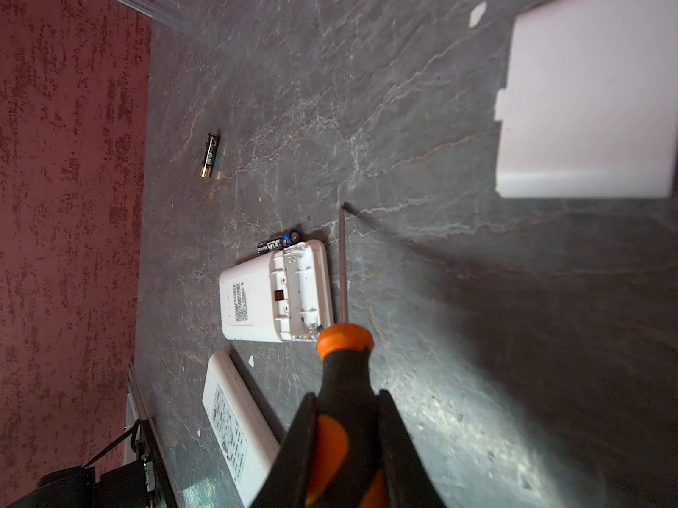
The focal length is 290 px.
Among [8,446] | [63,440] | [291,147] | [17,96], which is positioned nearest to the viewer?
[291,147]

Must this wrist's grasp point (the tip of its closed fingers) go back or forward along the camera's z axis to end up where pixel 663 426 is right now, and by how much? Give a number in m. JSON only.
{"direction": "back", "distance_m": 0.024}

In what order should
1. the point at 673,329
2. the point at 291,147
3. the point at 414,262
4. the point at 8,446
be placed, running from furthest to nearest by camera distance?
the point at 8,446 > the point at 291,147 > the point at 414,262 > the point at 673,329

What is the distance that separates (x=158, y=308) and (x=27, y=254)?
0.993 ft

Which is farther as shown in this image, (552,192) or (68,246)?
(68,246)

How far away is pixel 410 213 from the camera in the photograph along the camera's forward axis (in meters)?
0.125

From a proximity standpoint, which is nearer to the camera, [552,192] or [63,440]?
[552,192]

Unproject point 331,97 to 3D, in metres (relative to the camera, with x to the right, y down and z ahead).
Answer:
(-0.004, -0.086, 0.164)

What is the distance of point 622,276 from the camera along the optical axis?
0.077 metres

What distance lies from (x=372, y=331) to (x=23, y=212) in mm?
711

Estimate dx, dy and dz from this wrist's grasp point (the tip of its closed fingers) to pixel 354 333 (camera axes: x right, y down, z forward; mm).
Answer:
(5, -24, 0)

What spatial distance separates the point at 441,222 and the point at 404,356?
5.8 cm

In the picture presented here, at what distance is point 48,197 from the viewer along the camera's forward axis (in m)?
0.541

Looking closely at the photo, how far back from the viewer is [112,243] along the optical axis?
617mm

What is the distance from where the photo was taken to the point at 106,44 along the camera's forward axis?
22.11 inches

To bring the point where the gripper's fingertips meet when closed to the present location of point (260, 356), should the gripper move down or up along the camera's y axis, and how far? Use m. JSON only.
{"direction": "down", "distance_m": 0.025}

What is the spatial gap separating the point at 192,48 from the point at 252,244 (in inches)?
11.51

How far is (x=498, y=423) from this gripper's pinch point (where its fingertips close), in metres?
0.056

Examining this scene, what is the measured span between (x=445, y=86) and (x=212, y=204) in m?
0.256

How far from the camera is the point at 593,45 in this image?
7.6 cm

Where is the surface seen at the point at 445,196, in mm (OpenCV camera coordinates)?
(43, -22, 113)

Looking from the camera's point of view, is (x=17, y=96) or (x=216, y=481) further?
(x=17, y=96)

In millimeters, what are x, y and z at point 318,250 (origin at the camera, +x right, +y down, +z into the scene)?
(-11, -2, 161)

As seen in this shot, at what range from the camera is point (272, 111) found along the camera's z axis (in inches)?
8.36

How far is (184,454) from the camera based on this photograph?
1.183 feet

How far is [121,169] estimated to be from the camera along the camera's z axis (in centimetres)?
60.8

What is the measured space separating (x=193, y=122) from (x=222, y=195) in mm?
141
